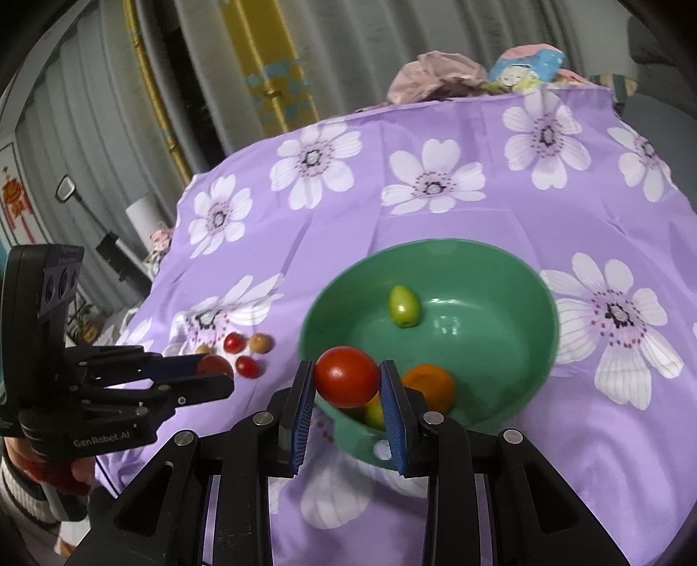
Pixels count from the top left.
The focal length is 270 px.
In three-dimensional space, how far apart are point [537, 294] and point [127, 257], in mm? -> Just about 1712 millimetres.
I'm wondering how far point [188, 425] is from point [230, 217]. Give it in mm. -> They're about 591 millimetres apart.
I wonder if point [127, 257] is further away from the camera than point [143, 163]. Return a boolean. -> true
